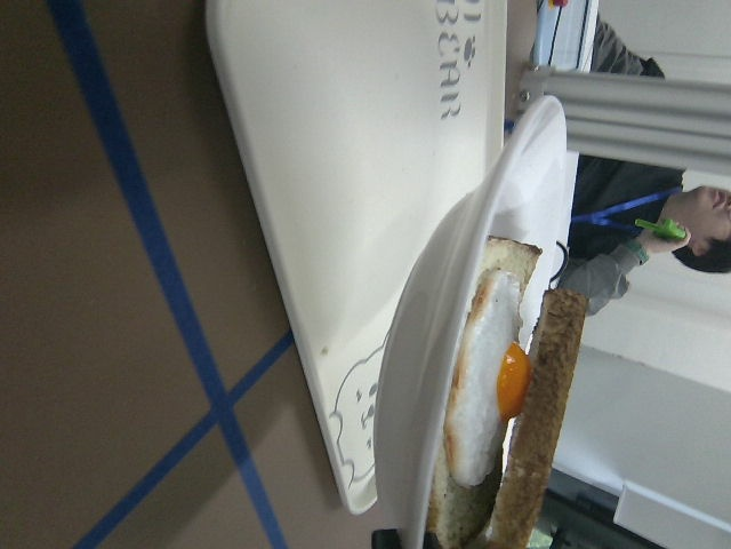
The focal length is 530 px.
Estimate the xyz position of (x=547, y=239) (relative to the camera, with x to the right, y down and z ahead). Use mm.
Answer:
(90, -19, 262)

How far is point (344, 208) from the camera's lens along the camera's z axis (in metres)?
0.293

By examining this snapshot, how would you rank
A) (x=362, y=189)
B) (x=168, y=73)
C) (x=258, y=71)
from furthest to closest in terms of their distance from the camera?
(x=362, y=189) > (x=258, y=71) > (x=168, y=73)

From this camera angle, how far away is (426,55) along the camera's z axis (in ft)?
1.068

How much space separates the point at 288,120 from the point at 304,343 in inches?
4.49

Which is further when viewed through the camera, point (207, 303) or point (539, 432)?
point (207, 303)

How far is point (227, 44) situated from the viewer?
0.642ft

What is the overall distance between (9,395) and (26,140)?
8.0 cm

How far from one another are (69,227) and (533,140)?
0.168 m

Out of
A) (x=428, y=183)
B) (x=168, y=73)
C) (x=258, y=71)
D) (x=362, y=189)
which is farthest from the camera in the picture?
(x=428, y=183)

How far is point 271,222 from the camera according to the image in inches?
9.35

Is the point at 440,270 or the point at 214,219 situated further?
the point at 214,219

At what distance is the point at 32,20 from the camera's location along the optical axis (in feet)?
0.484

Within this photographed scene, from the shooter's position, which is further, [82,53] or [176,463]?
[176,463]

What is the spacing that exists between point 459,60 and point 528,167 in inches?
7.04

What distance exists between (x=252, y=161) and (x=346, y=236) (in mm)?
93

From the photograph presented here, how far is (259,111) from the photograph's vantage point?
223mm

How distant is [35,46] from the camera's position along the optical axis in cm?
15.0

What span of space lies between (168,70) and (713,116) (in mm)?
385

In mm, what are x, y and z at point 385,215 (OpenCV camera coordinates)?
(12, -39, 332)

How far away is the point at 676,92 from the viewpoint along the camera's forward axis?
15.72 inches

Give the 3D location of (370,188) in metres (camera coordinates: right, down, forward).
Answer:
(0.003, -0.052, 0.310)

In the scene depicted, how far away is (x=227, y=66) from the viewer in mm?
196
